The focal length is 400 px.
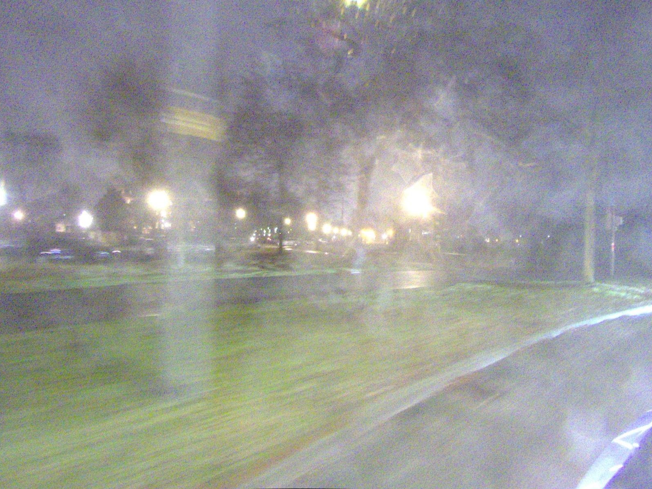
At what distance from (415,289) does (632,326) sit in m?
5.00

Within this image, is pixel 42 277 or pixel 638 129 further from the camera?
pixel 638 129

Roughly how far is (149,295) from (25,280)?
4.02m

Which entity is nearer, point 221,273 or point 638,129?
point 221,273

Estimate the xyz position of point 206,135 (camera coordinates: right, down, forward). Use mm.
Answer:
(-1011, -891, 3360)

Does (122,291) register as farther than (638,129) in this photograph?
No

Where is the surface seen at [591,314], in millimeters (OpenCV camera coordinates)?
(5194, 1320, 8285)

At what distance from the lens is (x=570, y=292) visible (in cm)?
1167

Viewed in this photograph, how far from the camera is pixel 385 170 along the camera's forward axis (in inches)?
302

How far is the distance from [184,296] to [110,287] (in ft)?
7.55

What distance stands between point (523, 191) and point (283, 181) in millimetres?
45360

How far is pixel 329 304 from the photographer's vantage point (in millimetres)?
8362

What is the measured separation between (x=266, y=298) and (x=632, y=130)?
1435cm

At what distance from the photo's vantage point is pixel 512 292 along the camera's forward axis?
1161 centimetres

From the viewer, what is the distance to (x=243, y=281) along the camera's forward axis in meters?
11.6

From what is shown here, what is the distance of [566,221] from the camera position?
183 ft

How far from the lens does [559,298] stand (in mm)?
10704

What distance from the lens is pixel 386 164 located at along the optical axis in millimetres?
7616

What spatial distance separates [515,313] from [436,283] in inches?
195

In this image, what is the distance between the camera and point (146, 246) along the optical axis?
26.3 metres

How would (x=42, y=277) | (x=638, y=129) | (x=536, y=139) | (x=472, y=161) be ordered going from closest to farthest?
(x=42, y=277), (x=638, y=129), (x=536, y=139), (x=472, y=161)

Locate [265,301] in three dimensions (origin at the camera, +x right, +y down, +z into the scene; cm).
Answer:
(-128, 115, 846)

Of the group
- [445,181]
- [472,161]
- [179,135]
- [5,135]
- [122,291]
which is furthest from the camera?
[5,135]
